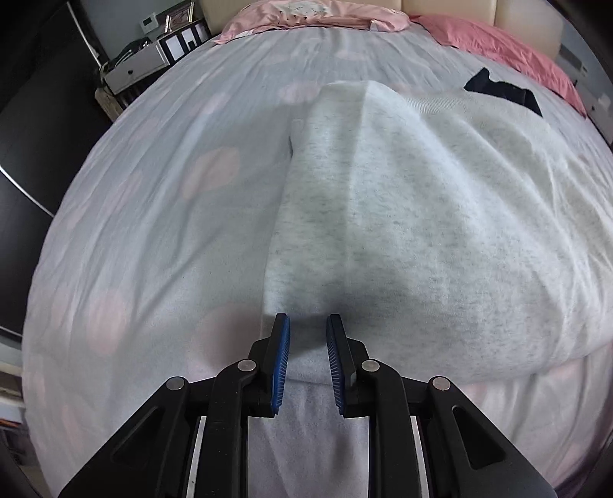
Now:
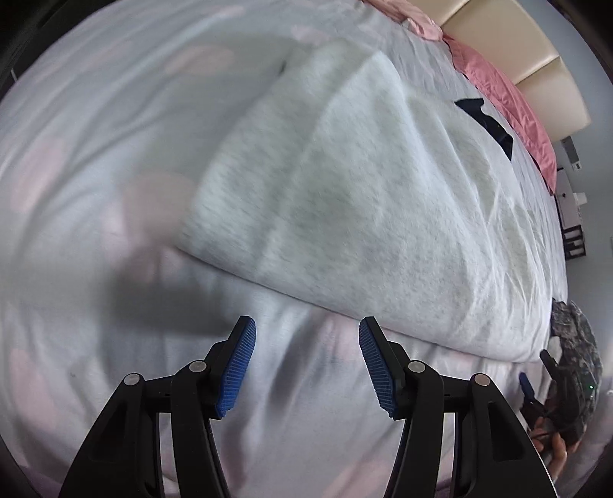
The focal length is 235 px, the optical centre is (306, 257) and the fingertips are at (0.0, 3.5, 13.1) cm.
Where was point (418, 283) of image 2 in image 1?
[504, 336]
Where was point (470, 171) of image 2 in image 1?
[516, 161]
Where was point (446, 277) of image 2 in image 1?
[531, 313]
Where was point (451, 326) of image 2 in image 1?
[547, 354]
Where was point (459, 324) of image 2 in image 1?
[554, 347]
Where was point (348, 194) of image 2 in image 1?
[405, 287]
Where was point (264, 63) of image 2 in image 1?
[272, 147]
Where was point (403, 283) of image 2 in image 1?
[489, 344]
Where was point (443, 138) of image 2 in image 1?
[476, 141]
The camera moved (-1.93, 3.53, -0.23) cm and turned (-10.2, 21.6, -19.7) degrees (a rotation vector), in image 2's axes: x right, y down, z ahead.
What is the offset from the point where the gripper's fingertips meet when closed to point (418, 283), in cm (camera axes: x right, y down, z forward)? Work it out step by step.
In image 1: (504, 336)
Lens distortion: too large to triangulate
Depth by eye ≈ 14.4 cm
Right of the camera ≈ 7.5 cm
Down from the camera ≈ 1.7 cm
Offset = (right, down, depth) - fingertips = (7.5, 1.7, 14.4) - (0.0, 3.5, 13.1) = (7.5, -1.8, 1.3) cm
Is that point where the fingertips would close? no
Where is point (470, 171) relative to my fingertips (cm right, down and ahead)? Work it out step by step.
In image 1: (516, 161)
Lens distortion: too large to triangulate
Depth by eye ≈ 20.2 cm
Right of the camera ≈ 18.3 cm
Down from the camera ≈ -9.6 cm
Offset = (right, down, depth) - fingertips = (18.3, -9.6, 20.2) - (0.0, 3.5, 13.1) = (18.3, -13.1, 7.1) cm
Is that point where the fingertips would close? no
